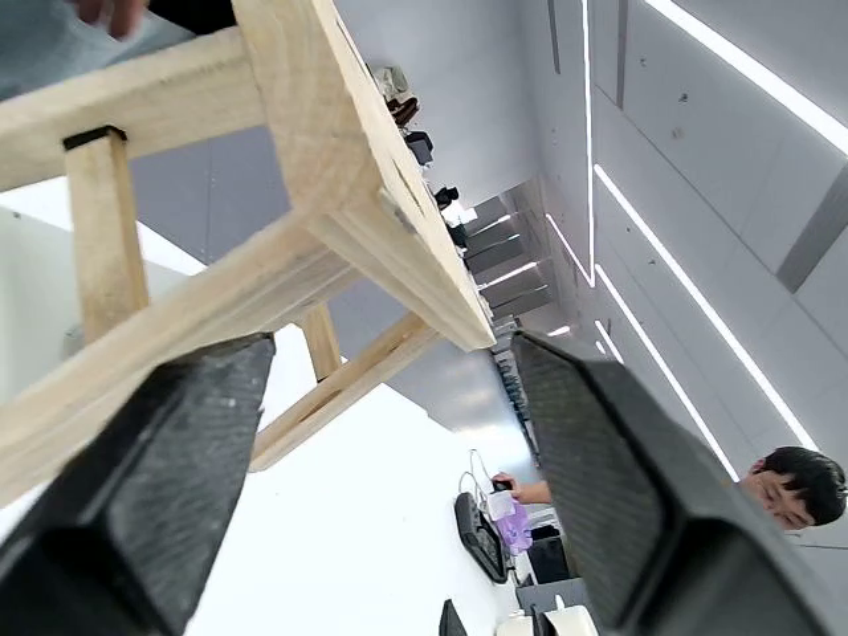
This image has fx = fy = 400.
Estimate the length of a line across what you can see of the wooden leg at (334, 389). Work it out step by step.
True span ~ 2.0 cm
Edges: (326, 378), (348, 406)
Span in pixels = sqrt((348 - 326)**2 + (406 - 378)**2) = 36 px
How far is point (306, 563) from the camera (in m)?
0.34
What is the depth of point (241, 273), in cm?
10.1
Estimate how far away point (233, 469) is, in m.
0.08
